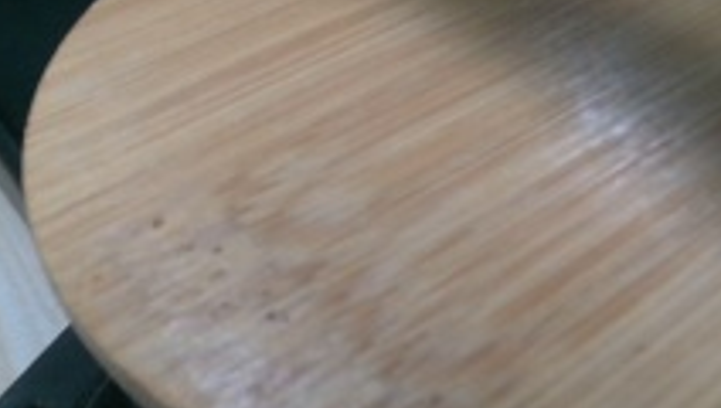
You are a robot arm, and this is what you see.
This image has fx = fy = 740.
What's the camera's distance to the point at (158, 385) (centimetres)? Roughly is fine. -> Roughly 5 centimetres.
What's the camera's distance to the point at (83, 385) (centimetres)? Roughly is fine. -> Roughly 7 centimetres.
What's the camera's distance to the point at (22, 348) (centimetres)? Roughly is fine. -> Roughly 17 centimetres.
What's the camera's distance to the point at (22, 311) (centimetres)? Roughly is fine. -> Roughly 17 centimetres.
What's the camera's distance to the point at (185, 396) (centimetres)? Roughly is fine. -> Roughly 5 centimetres.
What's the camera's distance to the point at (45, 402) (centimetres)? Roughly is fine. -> Roughly 7 centimetres.
